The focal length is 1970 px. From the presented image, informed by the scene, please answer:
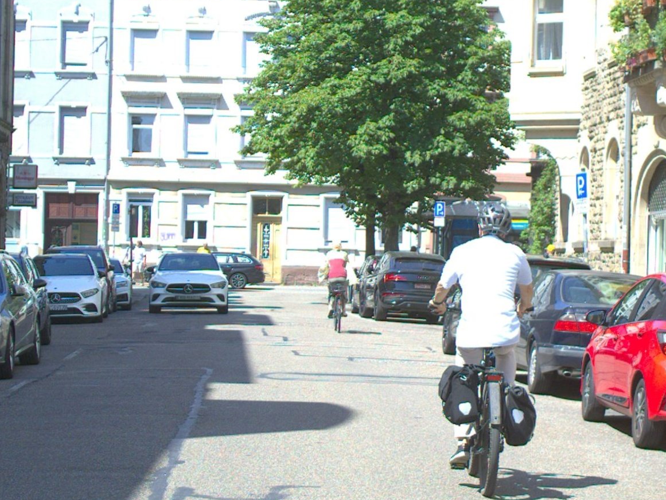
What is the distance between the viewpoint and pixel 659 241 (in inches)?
1475

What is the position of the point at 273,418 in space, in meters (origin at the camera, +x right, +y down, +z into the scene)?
(-0.53, 1.51, 17.64)

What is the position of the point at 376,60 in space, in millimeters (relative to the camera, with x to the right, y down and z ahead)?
(1225, -5318, 55724)

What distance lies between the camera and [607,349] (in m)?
18.7

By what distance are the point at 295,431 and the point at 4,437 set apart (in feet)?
8.04

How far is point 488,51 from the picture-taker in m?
54.8

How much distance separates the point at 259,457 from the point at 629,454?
3.24 metres

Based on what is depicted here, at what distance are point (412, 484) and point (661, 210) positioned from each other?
25.1 metres

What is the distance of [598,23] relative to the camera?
144ft

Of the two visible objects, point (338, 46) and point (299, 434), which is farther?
point (338, 46)

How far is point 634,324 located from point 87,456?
611cm

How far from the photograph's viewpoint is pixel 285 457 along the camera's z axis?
14.5m

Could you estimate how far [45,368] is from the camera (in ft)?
80.8

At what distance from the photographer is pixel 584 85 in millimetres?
43938

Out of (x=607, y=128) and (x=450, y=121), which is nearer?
(x=607, y=128)

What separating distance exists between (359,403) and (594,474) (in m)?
5.66

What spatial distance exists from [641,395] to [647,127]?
847 inches

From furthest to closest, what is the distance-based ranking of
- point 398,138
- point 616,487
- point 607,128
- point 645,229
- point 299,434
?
point 398,138
point 607,128
point 645,229
point 299,434
point 616,487

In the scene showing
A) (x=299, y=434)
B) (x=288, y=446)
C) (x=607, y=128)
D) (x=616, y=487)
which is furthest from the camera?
(x=607, y=128)

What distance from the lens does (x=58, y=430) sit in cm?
1631

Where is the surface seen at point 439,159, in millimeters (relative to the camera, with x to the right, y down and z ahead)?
(2928, -2492, 54407)

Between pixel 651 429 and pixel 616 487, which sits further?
pixel 651 429

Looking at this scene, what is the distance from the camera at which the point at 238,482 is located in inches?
511
